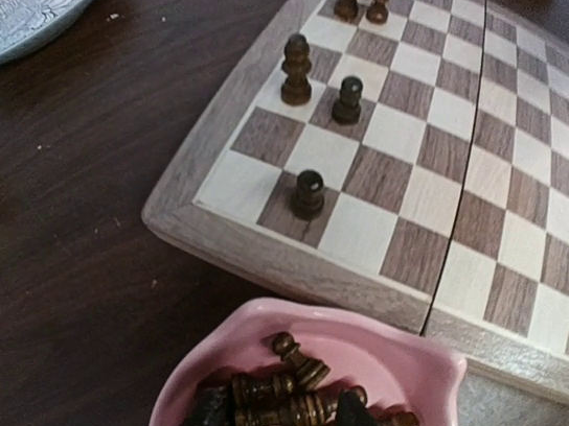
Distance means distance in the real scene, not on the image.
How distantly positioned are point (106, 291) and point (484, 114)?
0.796 feet

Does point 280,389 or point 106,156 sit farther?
point 106,156

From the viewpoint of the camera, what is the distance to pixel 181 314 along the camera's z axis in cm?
16.8

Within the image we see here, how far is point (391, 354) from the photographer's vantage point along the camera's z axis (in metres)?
0.137

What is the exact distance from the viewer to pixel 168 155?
0.203 metres

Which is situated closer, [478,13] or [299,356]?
[299,356]

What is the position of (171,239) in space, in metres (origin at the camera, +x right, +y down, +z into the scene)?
(-0.054, 0.013, 0.162)

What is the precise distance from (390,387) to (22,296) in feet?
0.699

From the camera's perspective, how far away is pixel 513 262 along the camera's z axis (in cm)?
15.2

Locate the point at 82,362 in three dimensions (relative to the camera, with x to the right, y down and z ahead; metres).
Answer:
(-0.109, 0.081, 0.157)

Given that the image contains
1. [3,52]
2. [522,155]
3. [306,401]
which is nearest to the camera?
[306,401]

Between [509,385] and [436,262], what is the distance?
8.9cm

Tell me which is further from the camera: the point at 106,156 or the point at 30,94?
the point at 30,94

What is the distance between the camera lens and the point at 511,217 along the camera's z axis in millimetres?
161

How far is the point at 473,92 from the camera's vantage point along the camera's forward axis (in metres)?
0.192

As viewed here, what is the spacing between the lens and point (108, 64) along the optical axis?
0.771ft

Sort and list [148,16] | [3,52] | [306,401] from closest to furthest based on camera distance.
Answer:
[306,401], [3,52], [148,16]

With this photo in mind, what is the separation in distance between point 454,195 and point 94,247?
0.198 m

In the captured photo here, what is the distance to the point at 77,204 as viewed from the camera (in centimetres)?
19.1

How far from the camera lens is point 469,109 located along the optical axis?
186mm

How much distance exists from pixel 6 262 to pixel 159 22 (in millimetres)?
218

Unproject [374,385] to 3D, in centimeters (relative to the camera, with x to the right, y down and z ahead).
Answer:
(4.2, 8.0, 14.6)

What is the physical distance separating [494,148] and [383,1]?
117 millimetres
